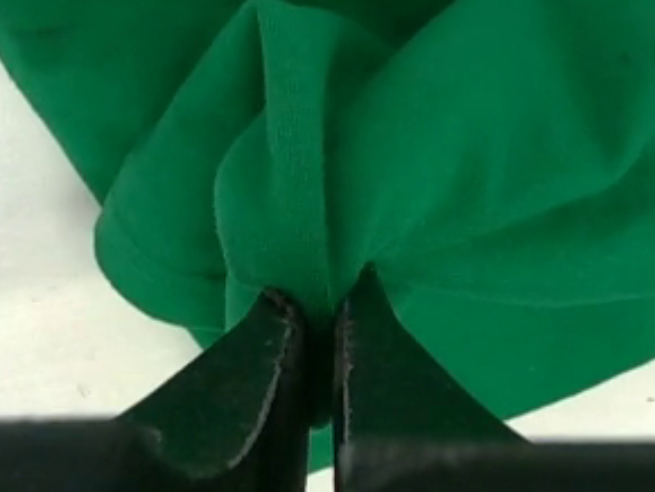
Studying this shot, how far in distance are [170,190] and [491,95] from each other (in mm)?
68

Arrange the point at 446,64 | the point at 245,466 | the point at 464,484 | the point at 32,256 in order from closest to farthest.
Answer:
the point at 464,484 < the point at 245,466 < the point at 446,64 < the point at 32,256

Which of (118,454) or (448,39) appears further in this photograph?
(448,39)

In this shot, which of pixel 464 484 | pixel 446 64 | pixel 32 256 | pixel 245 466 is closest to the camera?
pixel 464 484

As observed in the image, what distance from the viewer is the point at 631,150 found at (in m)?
0.156

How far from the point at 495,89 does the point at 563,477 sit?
123 mm

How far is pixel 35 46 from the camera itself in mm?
184

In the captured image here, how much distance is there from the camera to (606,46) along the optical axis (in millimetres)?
156

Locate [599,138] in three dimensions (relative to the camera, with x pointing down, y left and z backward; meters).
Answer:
(-0.019, -0.049, -0.155)

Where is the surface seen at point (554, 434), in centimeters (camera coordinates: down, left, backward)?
(7.1, -8.6, -33.6)

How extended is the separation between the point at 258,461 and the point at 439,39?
0.104 metres

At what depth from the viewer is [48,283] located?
9.36 inches

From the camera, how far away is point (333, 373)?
96mm

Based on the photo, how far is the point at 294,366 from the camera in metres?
0.097

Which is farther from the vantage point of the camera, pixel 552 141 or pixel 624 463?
pixel 552 141

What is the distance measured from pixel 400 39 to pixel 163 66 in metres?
0.053

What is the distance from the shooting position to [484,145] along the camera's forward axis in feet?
0.487

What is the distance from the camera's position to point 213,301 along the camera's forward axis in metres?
0.196

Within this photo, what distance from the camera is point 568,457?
0.034 m

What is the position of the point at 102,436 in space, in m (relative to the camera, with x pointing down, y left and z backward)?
(0.007, 0.009, -0.036)

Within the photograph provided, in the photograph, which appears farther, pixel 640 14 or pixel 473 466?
pixel 640 14
